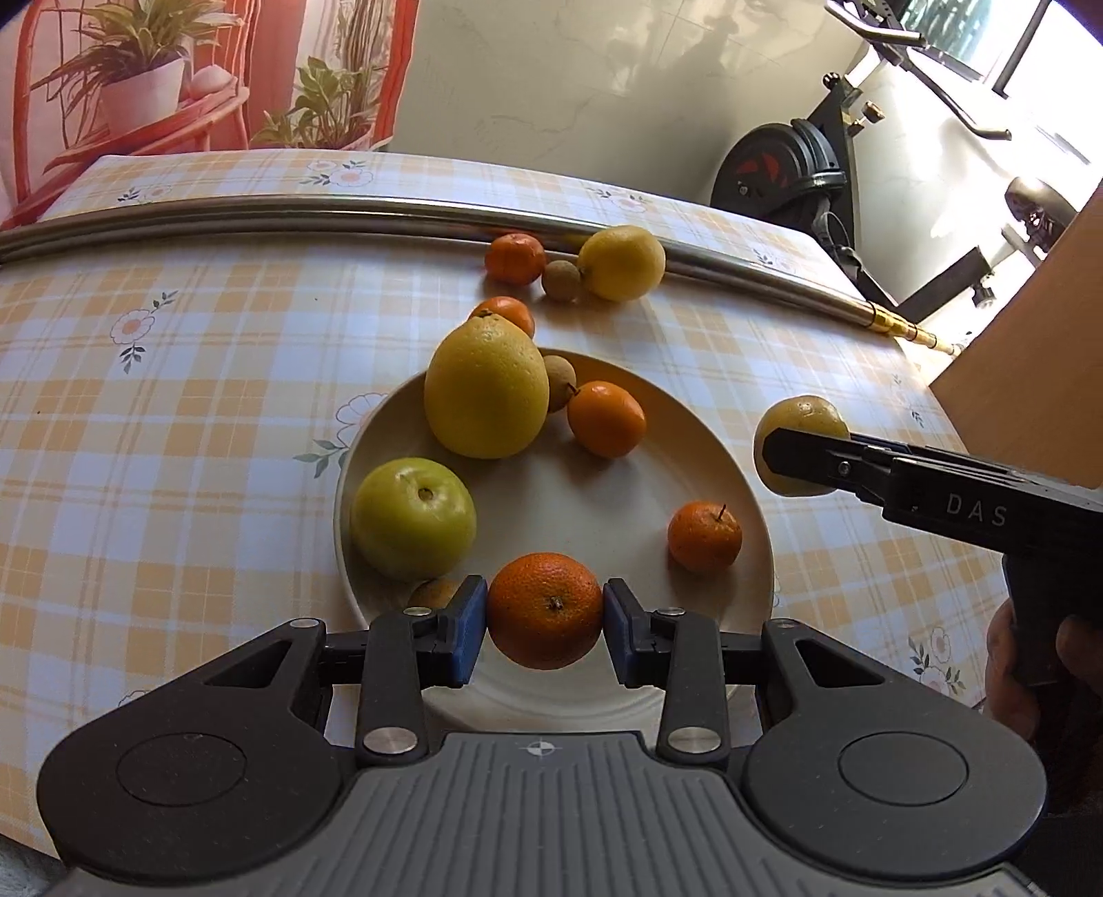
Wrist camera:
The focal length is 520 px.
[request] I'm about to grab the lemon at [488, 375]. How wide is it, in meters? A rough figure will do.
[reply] 0.05 meters, roughly.
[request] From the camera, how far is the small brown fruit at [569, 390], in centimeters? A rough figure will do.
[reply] About 25 centimeters.
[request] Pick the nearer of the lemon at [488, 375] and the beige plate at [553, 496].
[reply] The lemon, I think.
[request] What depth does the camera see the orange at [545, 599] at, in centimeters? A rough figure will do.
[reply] The orange at [545, 599] sits about 13 centimeters away.
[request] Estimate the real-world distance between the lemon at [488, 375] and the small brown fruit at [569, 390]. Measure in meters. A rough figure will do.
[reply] Looks like 0.06 meters.
